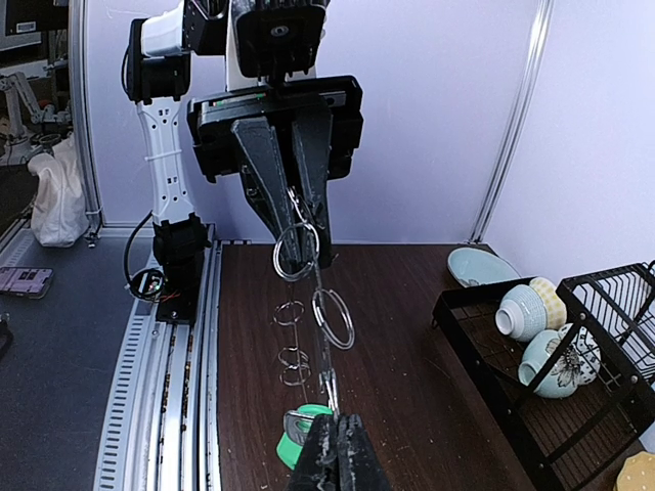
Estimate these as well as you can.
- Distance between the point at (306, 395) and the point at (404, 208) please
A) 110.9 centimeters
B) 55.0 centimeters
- B
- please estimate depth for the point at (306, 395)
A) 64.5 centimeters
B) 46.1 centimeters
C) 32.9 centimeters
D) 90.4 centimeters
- B
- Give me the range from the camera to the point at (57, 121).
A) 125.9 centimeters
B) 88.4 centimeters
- B
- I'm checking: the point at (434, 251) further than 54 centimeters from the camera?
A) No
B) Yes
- B
